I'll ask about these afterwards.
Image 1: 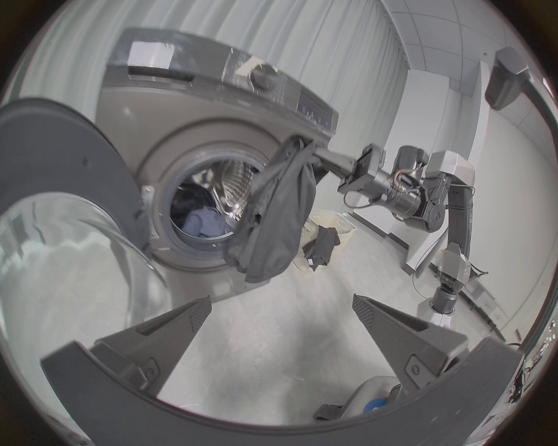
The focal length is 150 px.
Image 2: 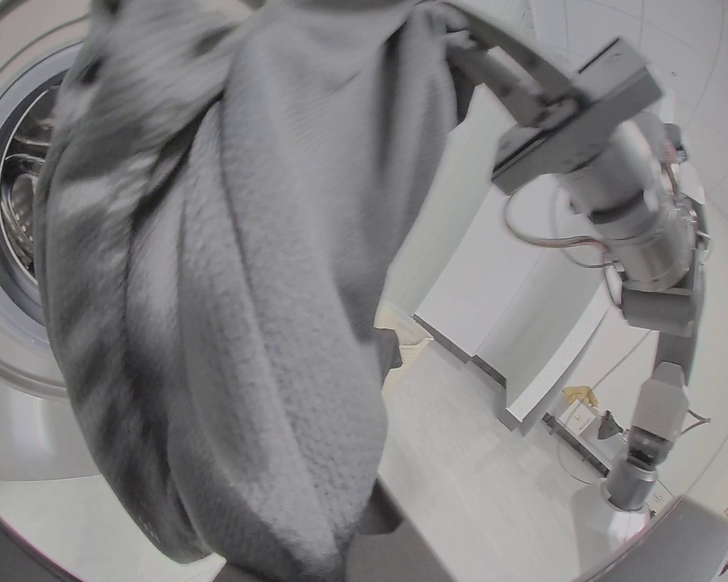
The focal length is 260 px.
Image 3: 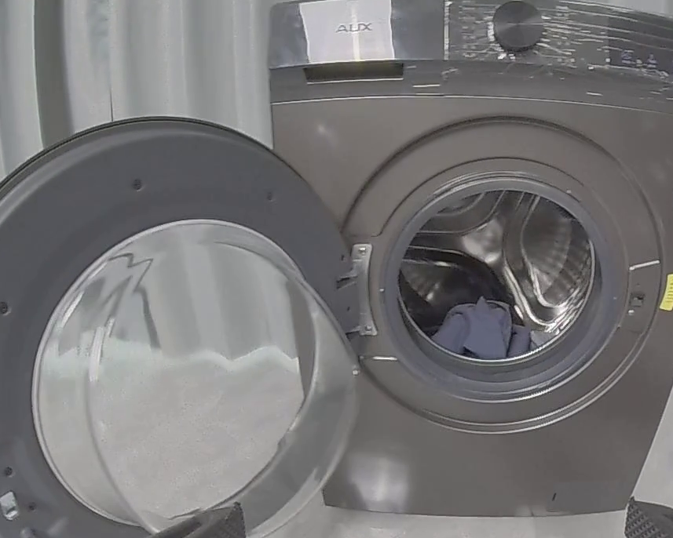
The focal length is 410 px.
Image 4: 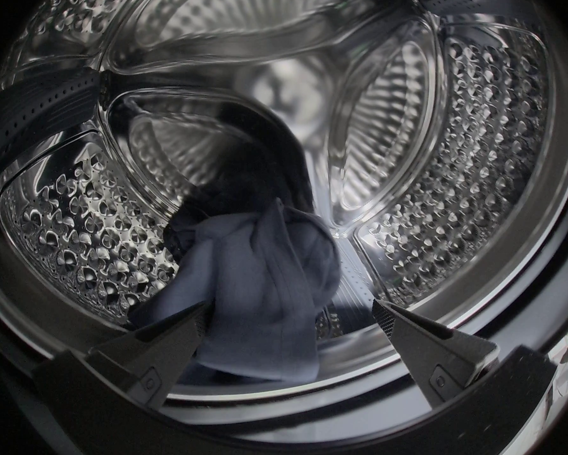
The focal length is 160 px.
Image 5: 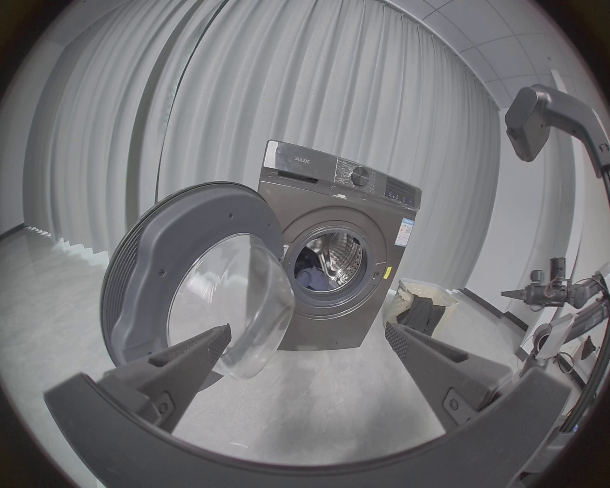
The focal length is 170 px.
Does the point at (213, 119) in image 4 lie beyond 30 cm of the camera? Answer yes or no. No.
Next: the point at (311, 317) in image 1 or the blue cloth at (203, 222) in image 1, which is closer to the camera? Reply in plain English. Between the point at (311, 317) in image 1 and the blue cloth at (203, 222) in image 1, the one closer to the camera is the blue cloth at (203, 222) in image 1.
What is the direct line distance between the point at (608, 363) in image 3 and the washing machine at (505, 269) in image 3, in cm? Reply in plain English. The estimated distance from the washing machine at (505, 269) in image 3 to the point at (608, 363) in image 3 is 32.5 cm.
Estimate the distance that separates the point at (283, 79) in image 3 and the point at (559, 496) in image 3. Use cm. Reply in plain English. A straight line from the point at (283, 79) in image 3 to the point at (559, 496) in image 3 would be 79.9 cm long.
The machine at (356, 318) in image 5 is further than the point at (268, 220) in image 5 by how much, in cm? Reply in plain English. Relative to the point at (268, 220) in image 5, the machine at (356, 318) in image 5 is further back by 33.3 cm.
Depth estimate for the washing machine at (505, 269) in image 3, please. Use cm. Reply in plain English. The washing machine at (505, 269) in image 3 lies at roughly 78.6 cm from the camera.
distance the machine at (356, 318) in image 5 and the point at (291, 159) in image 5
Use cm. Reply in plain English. As the crow flies, the machine at (356, 318) in image 5 to the point at (291, 159) in image 5 is 69.4 cm.
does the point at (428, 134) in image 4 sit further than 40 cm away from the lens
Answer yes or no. No.
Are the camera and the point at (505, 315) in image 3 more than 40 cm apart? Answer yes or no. Yes.
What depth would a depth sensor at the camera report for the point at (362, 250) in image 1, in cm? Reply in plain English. Looking through the camera, the point at (362, 250) in image 1 is about 154.3 cm away.
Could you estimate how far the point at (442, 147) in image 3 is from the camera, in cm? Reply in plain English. The point at (442, 147) in image 3 sits 47.9 cm from the camera.
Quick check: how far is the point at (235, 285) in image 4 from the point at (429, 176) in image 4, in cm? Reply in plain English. Measured in 3D, the distance from the point at (235, 285) in image 4 to the point at (429, 176) in image 4 is 31.4 cm.
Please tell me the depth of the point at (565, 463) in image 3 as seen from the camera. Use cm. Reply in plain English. Looking through the camera, the point at (565, 463) in image 3 is about 56.4 cm away.
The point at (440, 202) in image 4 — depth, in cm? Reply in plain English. The depth at the point at (440, 202) in image 4 is 18.5 cm.
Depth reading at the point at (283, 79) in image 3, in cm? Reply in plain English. The point at (283, 79) in image 3 lies at roughly 49.2 cm from the camera.
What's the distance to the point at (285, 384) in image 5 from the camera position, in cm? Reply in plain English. The image puts the point at (285, 384) in image 5 at a depth of 54.2 cm.
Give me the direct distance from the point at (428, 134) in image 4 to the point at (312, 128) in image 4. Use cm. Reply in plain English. The direct distance between the point at (428, 134) in image 4 and the point at (312, 128) in image 4 works out to 21.7 cm.
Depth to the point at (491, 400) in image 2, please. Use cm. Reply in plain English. The point at (491, 400) in image 2 appears at a camera distance of 180.5 cm.
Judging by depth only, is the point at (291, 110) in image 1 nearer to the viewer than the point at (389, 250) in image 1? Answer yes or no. Yes.
